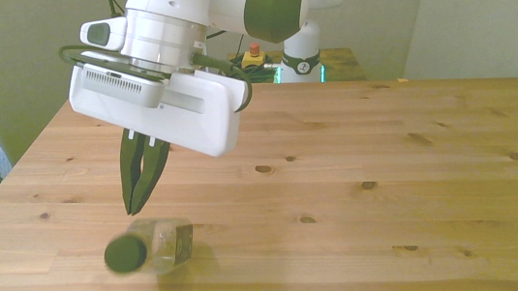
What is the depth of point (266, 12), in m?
0.402
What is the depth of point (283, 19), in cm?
40.8
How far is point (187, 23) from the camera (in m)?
0.359
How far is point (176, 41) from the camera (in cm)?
35.8
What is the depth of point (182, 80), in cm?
37.0
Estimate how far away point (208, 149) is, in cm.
36.6
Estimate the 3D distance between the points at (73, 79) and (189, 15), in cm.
15.9
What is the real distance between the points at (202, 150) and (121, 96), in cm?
10.9
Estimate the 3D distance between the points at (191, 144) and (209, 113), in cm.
3.8
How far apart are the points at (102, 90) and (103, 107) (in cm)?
1.9
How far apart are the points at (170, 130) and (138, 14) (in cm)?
11.6
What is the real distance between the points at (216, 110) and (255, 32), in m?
0.121
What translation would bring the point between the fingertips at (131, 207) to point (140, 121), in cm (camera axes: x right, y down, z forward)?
2.1, -9.9, -3.5
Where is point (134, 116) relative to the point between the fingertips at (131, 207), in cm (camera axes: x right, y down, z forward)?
1.3, -10.4, -3.3
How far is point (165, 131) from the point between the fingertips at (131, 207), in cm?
11.0
